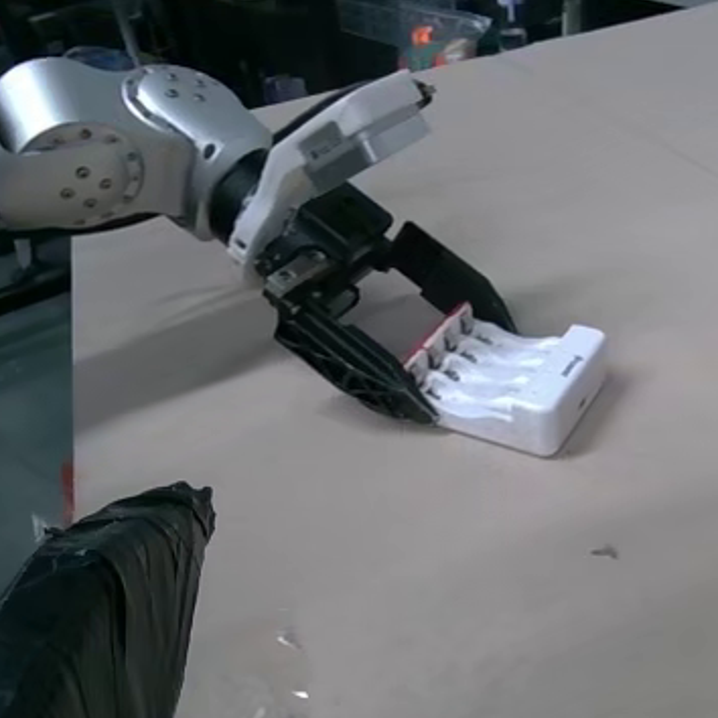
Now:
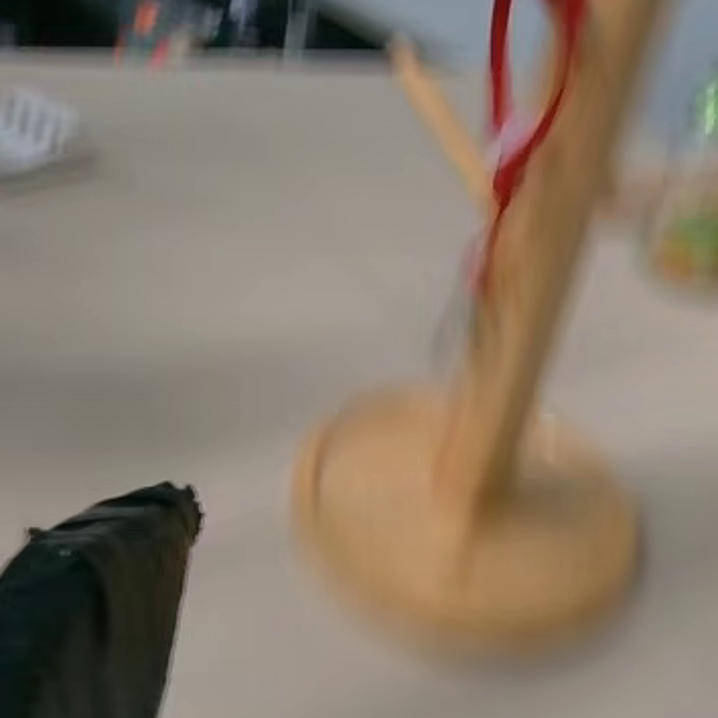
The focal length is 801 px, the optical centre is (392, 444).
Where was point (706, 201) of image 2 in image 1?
out of view
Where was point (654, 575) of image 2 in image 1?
out of view
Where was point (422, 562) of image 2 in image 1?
out of view
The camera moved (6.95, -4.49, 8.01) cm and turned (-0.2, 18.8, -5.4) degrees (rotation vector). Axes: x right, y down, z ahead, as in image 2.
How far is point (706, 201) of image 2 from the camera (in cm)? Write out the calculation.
In image 1: out of view, so can't triangulate
Depth by eye ≈ 43.4 cm
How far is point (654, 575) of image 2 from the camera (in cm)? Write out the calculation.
In image 1: out of view, so can't triangulate
Depth by eye ≈ 28.0 cm
